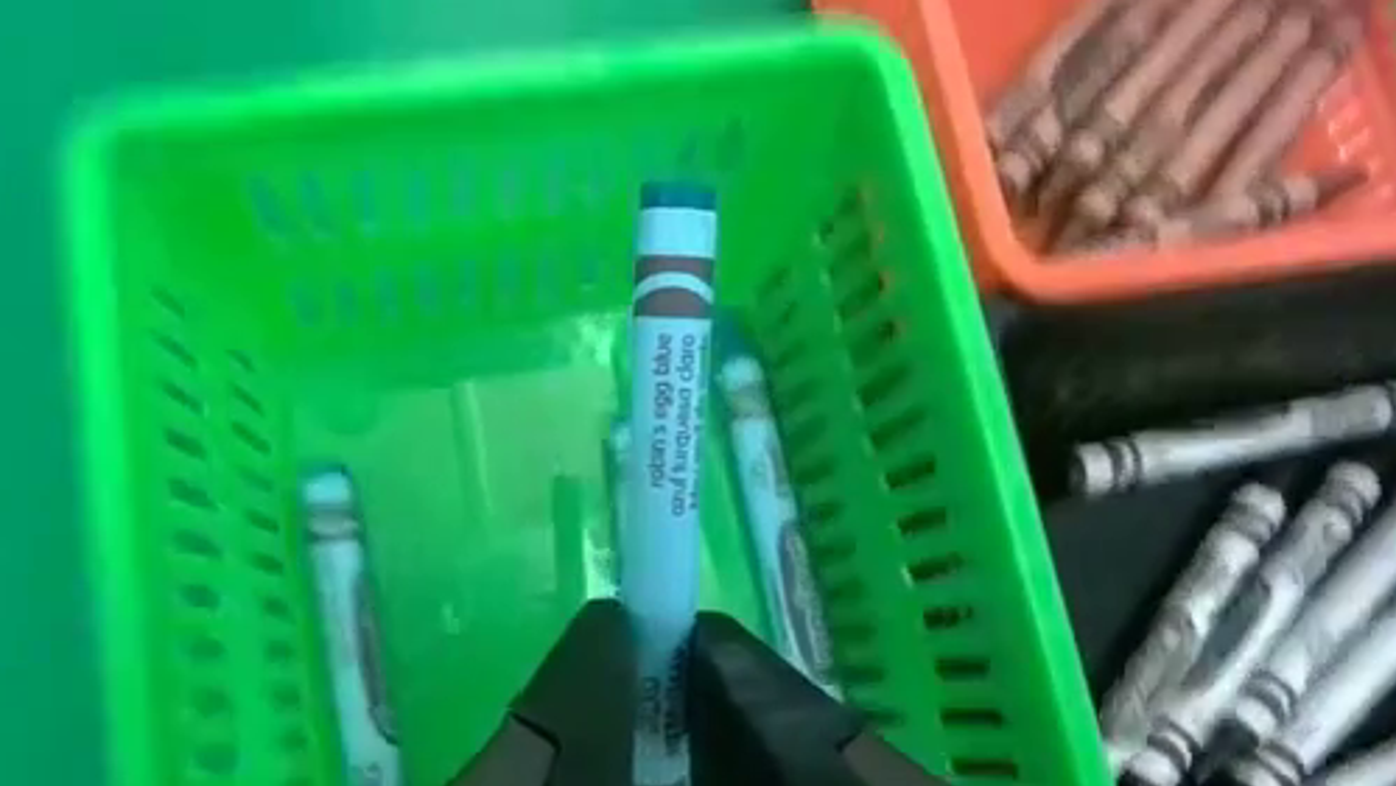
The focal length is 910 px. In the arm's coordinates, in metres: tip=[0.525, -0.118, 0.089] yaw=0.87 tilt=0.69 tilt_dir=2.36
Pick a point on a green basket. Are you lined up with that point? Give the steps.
Green basket: at (351, 233)
Spot straight below the gripper: (596, 717)
Error right in the picture ~ -0.049 m
Error up in the picture ~ 0.078 m
Picture right, in the arm's axes = (cos(yaw), sin(yaw)) = (cos(0.87), sin(0.87)) = (0.645, 0.764)
Picture up, in the arm's axes = (-sin(yaw), cos(yaw)) = (-0.764, 0.645)
Move = error right * picture right + error up * picture up = -0.049 * (0.645, 0.764) + 0.078 * (-0.764, 0.645) = (-0.091, 0.013) m
Target = tip + move = (0.525, -0.118) + (-0.091, 0.013) = (0.434, -0.105) m
Length of the move = sqrt((-0.091)**2 + 0.013**2) = 0.092 m
Lined up (within 0.02 m)? 0.092 >= 0.02, so no
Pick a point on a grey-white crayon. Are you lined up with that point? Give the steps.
Grey-white crayon: at (1251, 625)
Spot straight below the gripper: (596, 717)
Error right in the picture ~ 0.139 m
Error up in the picture ~ 0.020 m
Picture right, in the arm's axes = (cos(yaw), sin(yaw)) = (cos(0.87), sin(0.87)) = (0.645, 0.764)
Picture up, in the arm's axes = (-sin(yaw), cos(yaw)) = (-0.764, 0.645)
Move = error right * picture right + error up * picture up = 0.139 * (0.645, 0.764) + 0.020 * (-0.764, 0.645) = (0.074, 0.119) m
Target = tip + move = (0.525, -0.118) + (0.074, 0.119) = (0.599, 0.001) m
Length of the move = sqrt(0.074**2 + 0.119**2) = 0.140 m
Lined up (within 0.02 m)? 0.140 >= 0.02, so no
